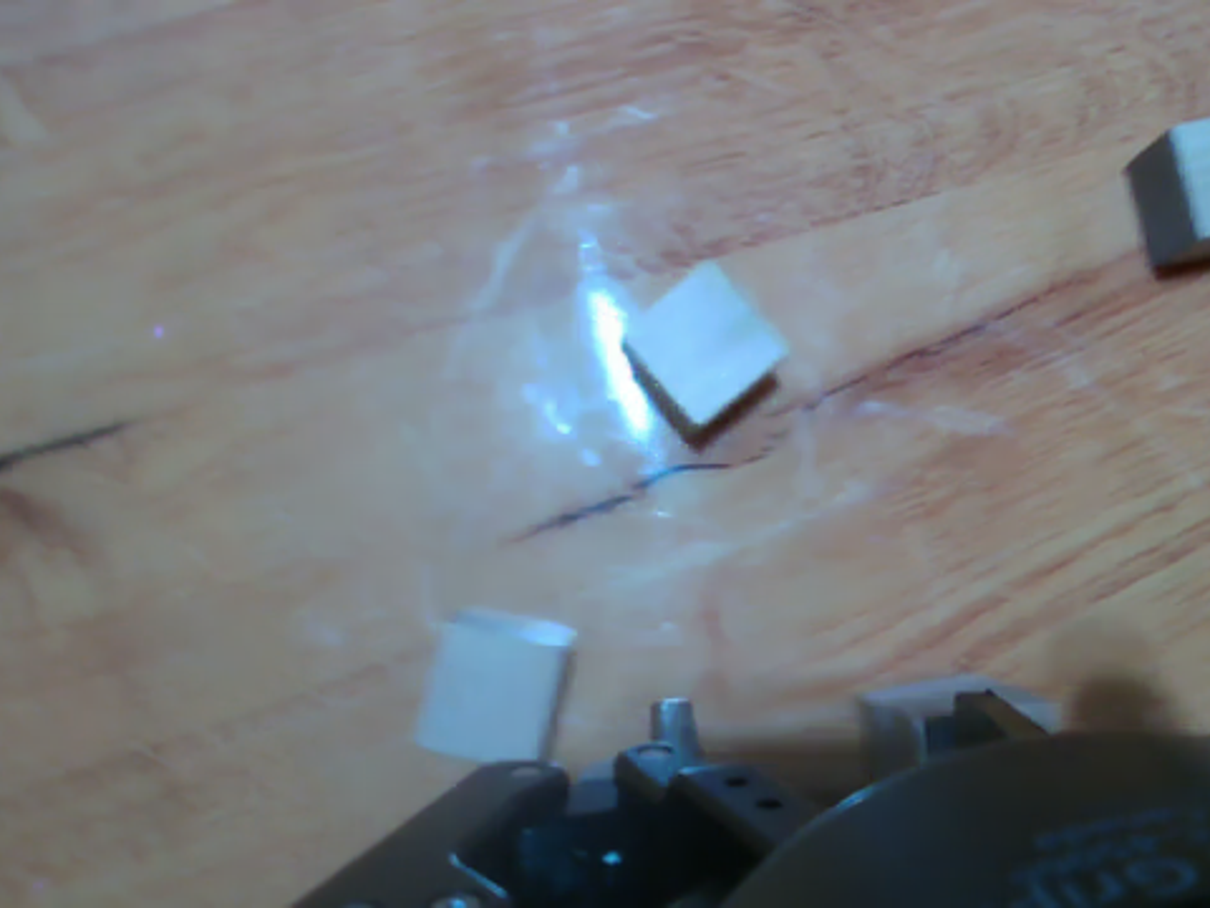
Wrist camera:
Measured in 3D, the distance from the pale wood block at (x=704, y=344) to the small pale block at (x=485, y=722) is 4.1 inches.
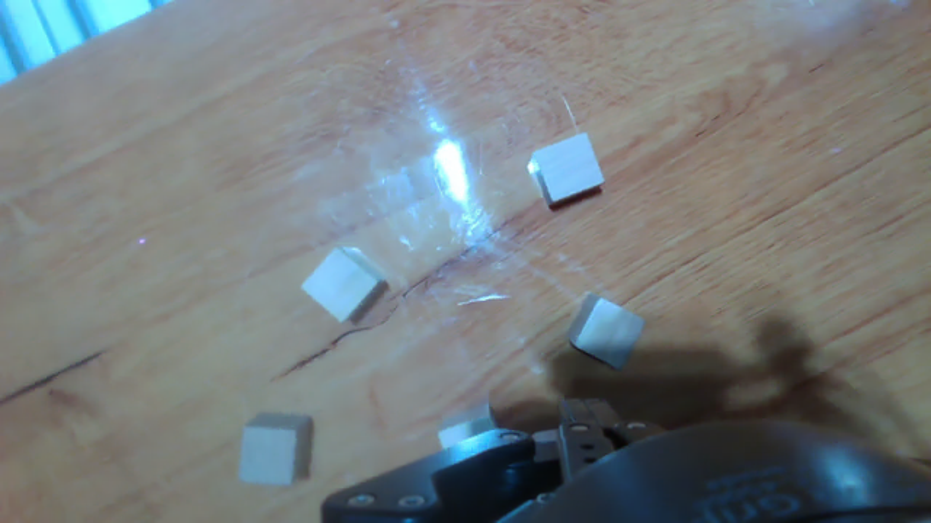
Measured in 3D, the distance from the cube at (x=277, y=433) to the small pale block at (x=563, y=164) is 8.3 inches.
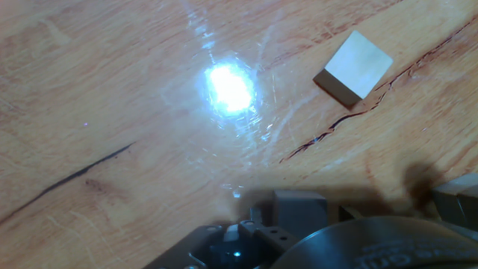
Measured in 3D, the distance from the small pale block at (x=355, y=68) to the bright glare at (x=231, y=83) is 3.1 inches.
